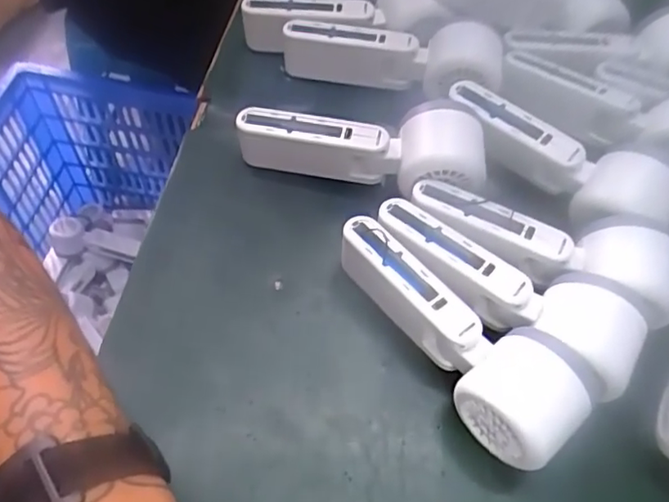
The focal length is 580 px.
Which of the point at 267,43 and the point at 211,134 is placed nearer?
the point at 211,134

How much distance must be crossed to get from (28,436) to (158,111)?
2.318 ft

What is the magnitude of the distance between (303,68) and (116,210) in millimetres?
739

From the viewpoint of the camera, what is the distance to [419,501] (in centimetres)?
31.0

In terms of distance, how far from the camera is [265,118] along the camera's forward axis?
0.388 meters

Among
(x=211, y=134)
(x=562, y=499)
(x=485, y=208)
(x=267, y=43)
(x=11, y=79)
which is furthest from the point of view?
(x=11, y=79)

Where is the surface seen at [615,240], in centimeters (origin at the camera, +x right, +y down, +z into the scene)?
(16.7, -0.6, 34.7)

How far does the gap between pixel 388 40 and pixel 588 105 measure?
150 mm

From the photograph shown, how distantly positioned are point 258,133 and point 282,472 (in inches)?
8.22

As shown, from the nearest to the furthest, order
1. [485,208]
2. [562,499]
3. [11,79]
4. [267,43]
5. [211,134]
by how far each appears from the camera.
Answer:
[562,499], [485,208], [211,134], [267,43], [11,79]

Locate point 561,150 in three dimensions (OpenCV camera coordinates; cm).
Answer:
(14.8, -6.5, 38.1)

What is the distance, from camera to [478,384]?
30.6cm

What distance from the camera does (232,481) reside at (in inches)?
12.16

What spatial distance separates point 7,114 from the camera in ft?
2.913

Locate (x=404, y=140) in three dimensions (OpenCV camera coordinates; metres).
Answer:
(0.046, -0.073, 0.387)

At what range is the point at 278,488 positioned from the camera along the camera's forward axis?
0.309 m

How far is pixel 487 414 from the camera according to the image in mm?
299

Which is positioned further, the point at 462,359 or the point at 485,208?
the point at 485,208

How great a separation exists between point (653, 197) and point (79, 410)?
0.349 meters

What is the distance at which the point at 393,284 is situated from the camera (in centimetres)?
33.5

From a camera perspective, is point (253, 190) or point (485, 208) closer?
point (485, 208)

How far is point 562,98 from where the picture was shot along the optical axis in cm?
41.8

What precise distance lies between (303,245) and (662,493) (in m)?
0.252
